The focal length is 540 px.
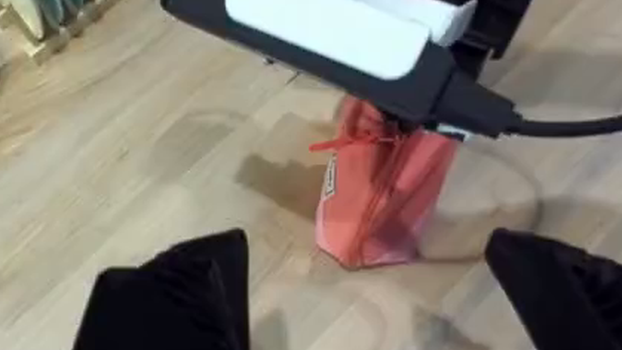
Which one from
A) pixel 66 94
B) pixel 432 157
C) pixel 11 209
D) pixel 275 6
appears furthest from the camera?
pixel 66 94

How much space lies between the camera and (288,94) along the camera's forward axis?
50.5 centimetres

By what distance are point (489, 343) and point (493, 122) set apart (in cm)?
23.3

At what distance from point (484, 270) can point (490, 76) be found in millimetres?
180

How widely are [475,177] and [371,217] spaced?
137 mm

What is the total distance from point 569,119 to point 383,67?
0.319 m

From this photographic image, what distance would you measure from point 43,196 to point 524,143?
42.1 centimetres

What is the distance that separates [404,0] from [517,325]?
266mm

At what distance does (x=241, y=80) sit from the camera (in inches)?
20.16

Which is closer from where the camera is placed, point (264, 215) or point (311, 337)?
point (311, 337)

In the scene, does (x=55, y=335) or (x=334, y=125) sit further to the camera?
(x=334, y=125)

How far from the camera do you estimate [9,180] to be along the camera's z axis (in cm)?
46.9

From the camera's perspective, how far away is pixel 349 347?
411 millimetres

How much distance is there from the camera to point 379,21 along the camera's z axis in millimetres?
232

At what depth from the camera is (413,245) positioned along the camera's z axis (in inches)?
17.00

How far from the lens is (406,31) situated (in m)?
0.231

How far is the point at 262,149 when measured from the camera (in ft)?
1.580

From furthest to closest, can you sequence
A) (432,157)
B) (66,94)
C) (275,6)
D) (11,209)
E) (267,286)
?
(66,94)
(11,209)
(267,286)
(432,157)
(275,6)

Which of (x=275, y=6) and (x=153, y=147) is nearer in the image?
(x=275, y=6)

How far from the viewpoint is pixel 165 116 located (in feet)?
1.629

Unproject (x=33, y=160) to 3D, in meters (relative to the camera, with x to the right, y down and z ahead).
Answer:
(-0.258, -0.014, 0.478)

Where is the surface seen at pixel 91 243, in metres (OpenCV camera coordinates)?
(-0.189, 0.059, 0.444)

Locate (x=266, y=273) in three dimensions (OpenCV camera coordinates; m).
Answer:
(-0.036, 0.080, 0.434)
